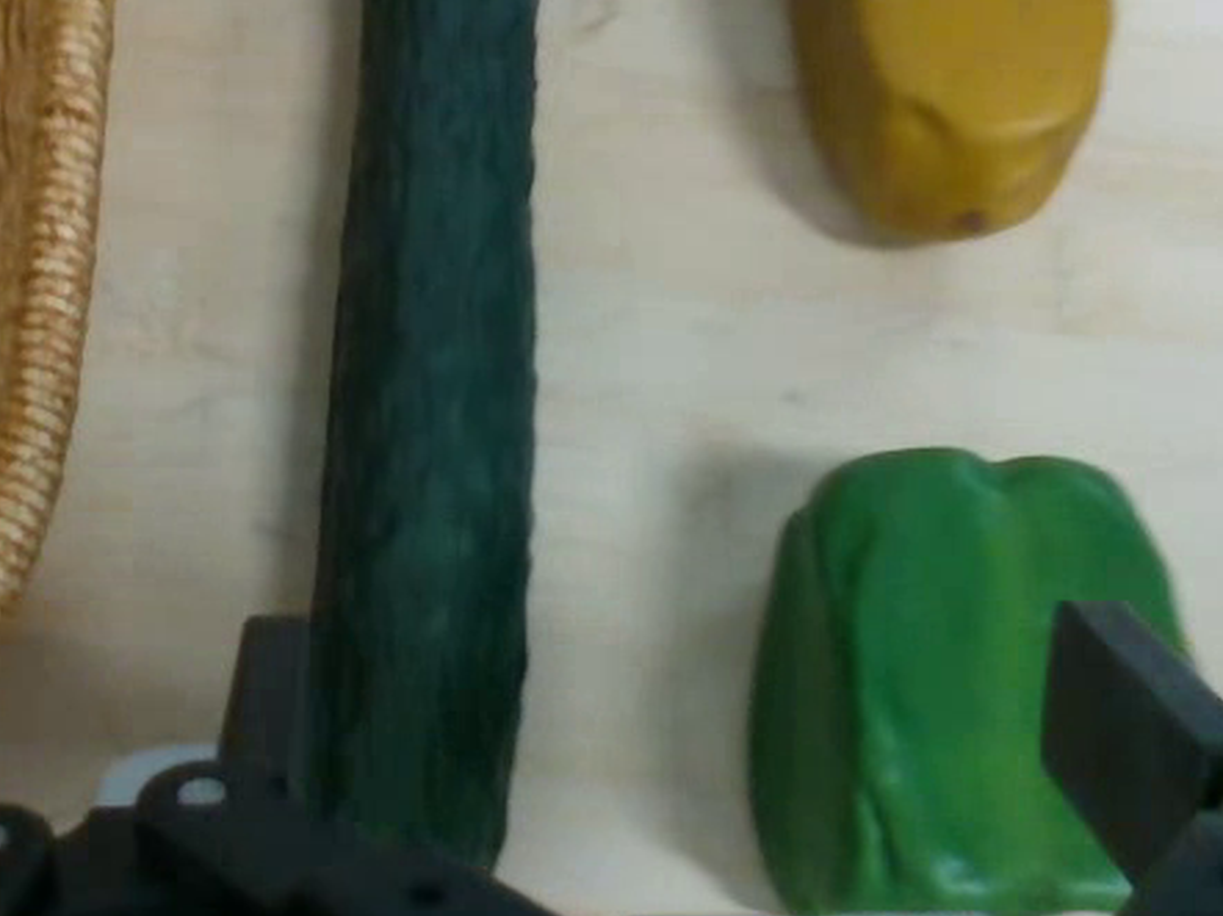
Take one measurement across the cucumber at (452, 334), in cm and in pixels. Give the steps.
Real span ≈ 3.4 cm
Edges: (336, 330), (535, 338)
Span in the image = √((535 - 336)² + (338 - 330)²) = 199 px
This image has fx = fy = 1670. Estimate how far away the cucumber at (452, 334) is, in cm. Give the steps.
Depth = focal length · real span / span in the image = 1670 · 3.4 / 199 = 28.5 cm
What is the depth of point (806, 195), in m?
0.327
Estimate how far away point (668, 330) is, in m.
0.317
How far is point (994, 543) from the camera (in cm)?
25.5
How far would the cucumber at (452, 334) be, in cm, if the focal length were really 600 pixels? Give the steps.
Depth = focal length · real span / span in the image = 600 · 3.4 / 199 = 10.3 cm
